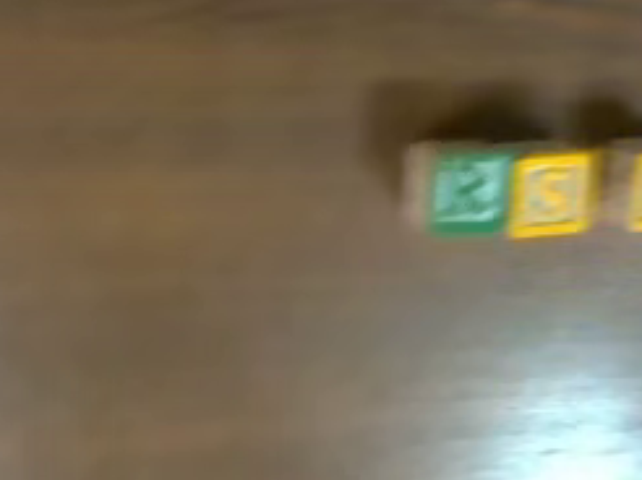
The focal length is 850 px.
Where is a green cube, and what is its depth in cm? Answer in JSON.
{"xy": [468, 207], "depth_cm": 31.3}
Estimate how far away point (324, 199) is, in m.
0.333
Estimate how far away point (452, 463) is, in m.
0.392
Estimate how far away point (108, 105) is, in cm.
30.6
